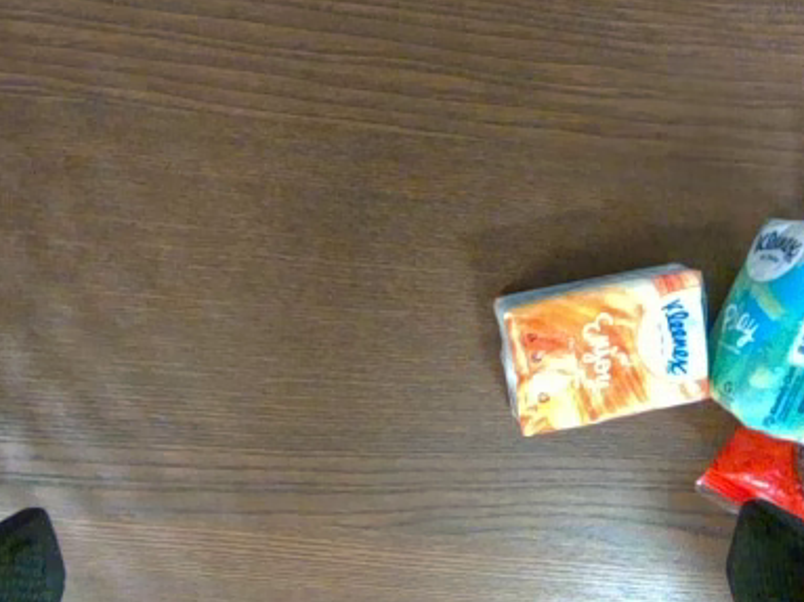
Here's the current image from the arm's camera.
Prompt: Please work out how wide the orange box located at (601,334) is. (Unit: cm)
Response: 5cm

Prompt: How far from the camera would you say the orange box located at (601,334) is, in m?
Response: 0.26m

